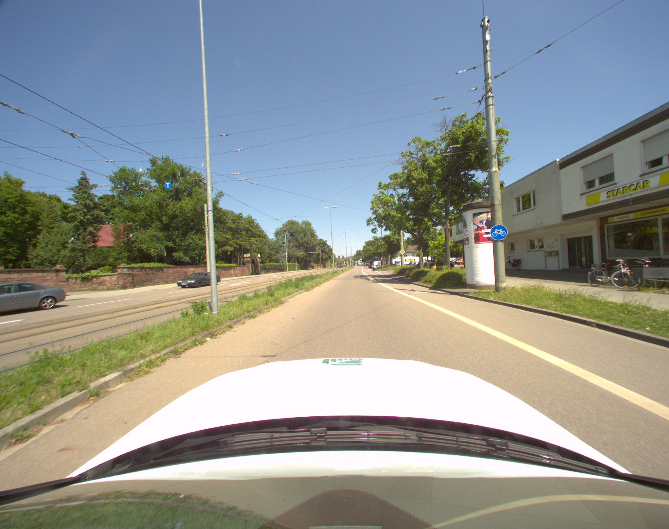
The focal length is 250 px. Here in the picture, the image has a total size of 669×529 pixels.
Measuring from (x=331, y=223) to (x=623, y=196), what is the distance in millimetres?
30118

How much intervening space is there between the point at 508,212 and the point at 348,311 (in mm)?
18909

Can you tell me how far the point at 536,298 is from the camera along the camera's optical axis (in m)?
8.15

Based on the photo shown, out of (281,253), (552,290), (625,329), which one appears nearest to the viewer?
(625,329)

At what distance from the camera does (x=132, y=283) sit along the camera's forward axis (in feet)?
76.8

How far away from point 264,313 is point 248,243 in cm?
4137

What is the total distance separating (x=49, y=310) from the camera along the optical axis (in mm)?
12437

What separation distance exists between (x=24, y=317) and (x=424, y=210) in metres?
21.6

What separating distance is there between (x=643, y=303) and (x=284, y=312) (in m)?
9.71

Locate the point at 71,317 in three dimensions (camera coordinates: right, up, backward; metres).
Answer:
(-10.44, -2.10, -9.77)

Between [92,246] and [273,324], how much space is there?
29763 mm

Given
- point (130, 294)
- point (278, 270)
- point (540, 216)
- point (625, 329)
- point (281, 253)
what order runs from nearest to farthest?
point (625, 329) → point (540, 216) → point (130, 294) → point (278, 270) → point (281, 253)

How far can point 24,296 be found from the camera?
38.4ft

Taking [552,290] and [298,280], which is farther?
[298,280]

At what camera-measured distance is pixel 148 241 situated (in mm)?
34335

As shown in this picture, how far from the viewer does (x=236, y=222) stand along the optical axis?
158ft

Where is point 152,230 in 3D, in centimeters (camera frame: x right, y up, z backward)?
(-2649, 452, -3562)

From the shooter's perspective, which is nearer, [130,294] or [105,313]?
[105,313]

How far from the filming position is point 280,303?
9.83m

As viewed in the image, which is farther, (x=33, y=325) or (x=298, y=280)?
(x=298, y=280)

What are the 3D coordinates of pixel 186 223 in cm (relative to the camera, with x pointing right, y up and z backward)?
(-2552, 648, -4179)

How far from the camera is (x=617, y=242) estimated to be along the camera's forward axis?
14552mm

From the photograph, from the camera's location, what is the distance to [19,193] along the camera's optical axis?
3555cm
